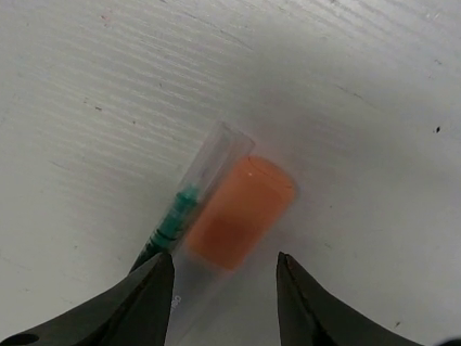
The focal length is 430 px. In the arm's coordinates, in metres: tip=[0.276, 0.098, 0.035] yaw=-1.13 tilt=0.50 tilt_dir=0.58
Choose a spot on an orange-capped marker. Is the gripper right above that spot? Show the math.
Orange-capped marker: at (253, 196)
Where the gripper would land: (227, 249)
Offset right in the picture ≈ 0.009 m
Offset up in the picture ≈ 0.019 m
Picture right, in the arm's axes = (cos(yaw), sin(yaw)) = (cos(-1.13), sin(-1.13)) = (0.427, -0.904)
Picture up, in the arm's axes = (-sin(yaw), cos(yaw)) = (0.904, 0.427)
Move = offset right × picture right + offset up × picture up = 0.009 × (0.427, -0.904) + 0.019 × (0.904, 0.427) = (0.021, 0.000) m
New position = tip + move = (0.276, 0.098) + (0.021, 0.000) = (0.297, 0.098) m
Length of the move = √(0.021² + 0.000²) = 0.021 m
Lined up (within 0.02 m)? 0.021 ≥ 0.02, so no
